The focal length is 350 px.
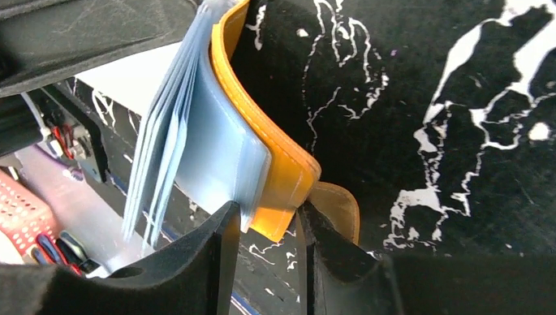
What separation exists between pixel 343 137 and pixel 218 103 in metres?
0.04

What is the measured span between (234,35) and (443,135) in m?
0.08

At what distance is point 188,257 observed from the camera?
0.278 ft

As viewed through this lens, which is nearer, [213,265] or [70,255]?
[213,265]

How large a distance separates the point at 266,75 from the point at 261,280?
0.14 meters

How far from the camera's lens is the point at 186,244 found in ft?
0.31

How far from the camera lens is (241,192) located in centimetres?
13.1

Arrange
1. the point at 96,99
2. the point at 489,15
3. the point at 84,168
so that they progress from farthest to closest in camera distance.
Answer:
the point at 84,168 → the point at 96,99 → the point at 489,15

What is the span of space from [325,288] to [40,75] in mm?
120

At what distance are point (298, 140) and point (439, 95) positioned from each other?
0.06 meters

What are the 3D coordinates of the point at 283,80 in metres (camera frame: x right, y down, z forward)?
(0.002, -0.028, 0.130)

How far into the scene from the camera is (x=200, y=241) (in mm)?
97

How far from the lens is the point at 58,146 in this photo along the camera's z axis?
0.35 metres

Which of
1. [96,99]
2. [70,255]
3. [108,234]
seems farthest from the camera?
[70,255]

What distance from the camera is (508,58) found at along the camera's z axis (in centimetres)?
8.1

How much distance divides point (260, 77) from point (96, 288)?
107mm

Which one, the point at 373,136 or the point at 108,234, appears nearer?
the point at 373,136

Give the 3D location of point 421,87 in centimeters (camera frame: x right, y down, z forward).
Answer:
(4.0, -1.9, 9.7)

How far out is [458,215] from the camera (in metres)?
0.11

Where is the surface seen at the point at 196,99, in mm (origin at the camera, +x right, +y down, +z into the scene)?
(-28, -20, 121)

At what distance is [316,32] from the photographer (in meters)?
0.11

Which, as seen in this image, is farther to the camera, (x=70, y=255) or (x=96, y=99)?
(x=70, y=255)

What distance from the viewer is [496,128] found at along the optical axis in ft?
0.29
